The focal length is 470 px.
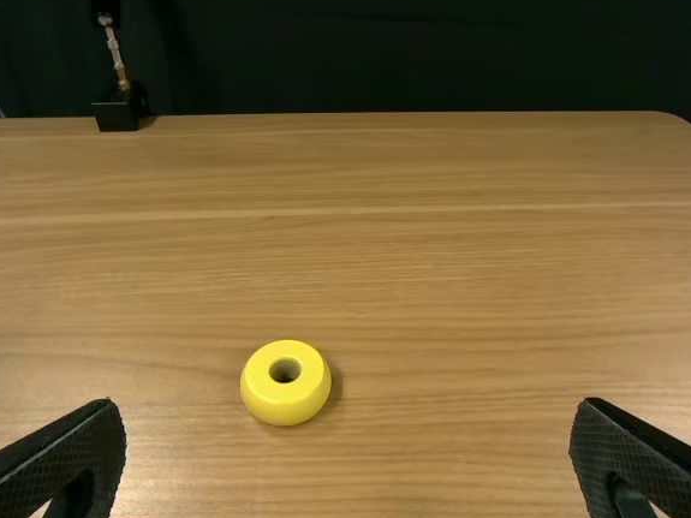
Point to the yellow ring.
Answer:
[285, 382]

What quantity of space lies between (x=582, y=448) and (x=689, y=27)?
72.6cm

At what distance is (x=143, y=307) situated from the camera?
0.318m

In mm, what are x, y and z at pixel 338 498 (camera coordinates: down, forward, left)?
(112, 219, 3)

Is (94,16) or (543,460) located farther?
(94,16)

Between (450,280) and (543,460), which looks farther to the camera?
(450,280)

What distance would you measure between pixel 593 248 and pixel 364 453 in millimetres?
256

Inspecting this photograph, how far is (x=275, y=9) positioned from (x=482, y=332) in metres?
0.518

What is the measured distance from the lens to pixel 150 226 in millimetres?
393

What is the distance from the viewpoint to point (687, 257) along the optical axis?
1.191ft

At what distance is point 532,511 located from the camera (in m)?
0.214

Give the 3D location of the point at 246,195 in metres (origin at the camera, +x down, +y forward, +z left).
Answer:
(-0.059, 0.433, 0.092)

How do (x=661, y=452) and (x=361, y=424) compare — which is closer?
(x=661, y=452)

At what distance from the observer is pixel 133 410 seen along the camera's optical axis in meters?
0.254

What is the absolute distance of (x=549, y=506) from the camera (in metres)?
0.216

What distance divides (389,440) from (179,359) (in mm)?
134

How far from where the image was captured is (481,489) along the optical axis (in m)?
0.222

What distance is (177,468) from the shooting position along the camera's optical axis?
229 millimetres
